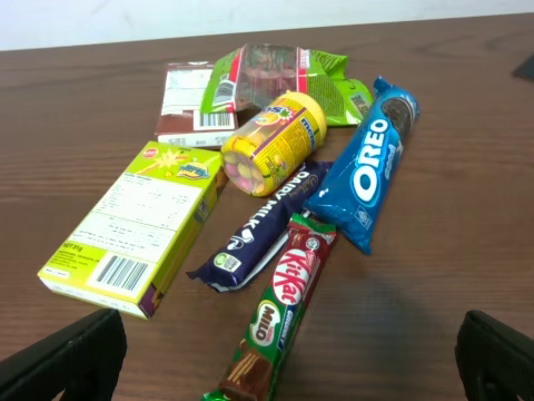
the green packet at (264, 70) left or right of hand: left
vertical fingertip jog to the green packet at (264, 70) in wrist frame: up: 26 millimeters
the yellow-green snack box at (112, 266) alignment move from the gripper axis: left: 116 millimeters, then down: 72 millimeters
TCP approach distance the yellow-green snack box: 125 millimeters
